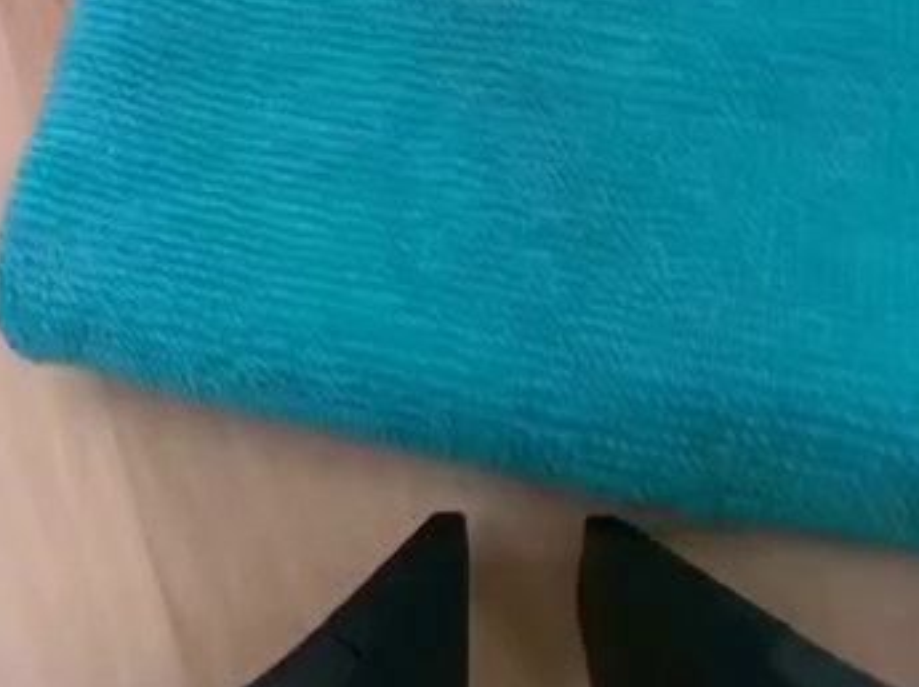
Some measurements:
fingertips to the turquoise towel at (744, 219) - 0.05m
